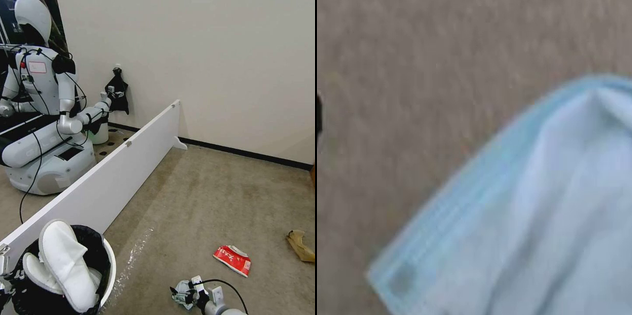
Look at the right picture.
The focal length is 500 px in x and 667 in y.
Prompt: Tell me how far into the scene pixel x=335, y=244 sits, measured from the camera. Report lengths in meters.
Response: Roughly 0.179 meters from the viewpoint.

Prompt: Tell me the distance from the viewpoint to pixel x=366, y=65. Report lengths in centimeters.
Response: The camera is 19.1 centimeters from pixel x=366, y=65.

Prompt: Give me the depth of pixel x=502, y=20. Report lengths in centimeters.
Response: About 18.4 centimeters.

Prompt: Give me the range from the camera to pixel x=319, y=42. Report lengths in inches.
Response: It's 7.7 inches away.

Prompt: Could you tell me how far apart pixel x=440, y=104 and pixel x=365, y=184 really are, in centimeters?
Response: Approximately 3.4 centimeters.

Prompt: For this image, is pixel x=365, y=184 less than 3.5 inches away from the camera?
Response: no

